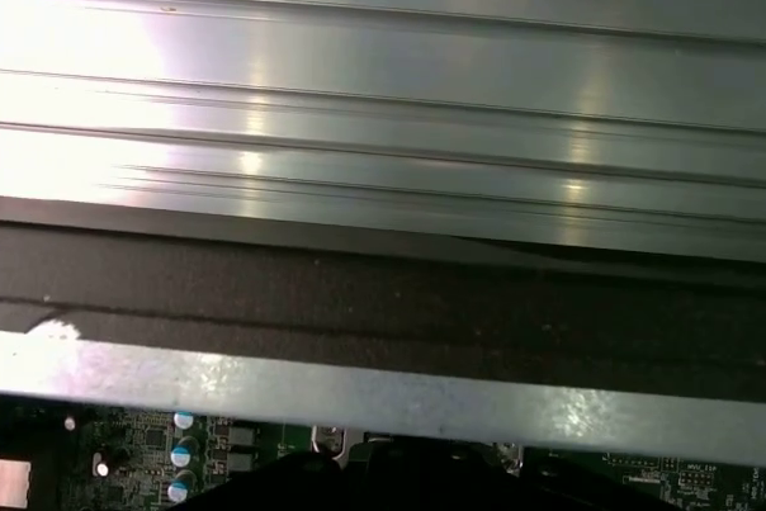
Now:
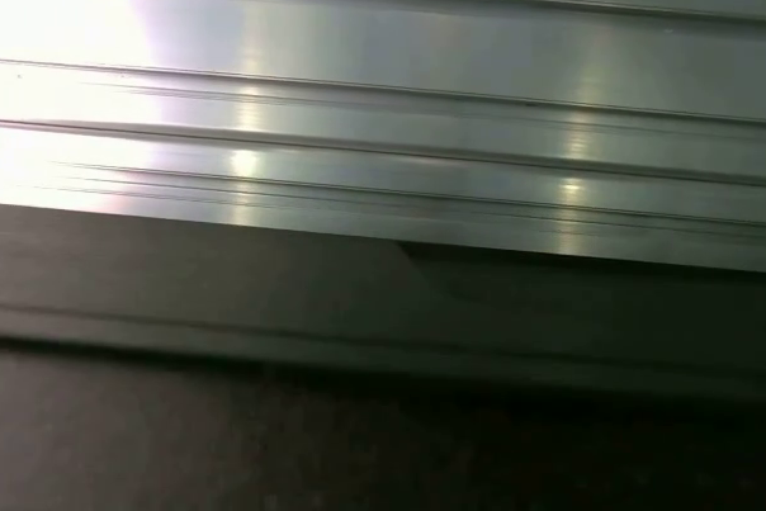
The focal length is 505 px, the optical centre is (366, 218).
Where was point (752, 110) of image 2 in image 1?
[750, 121]
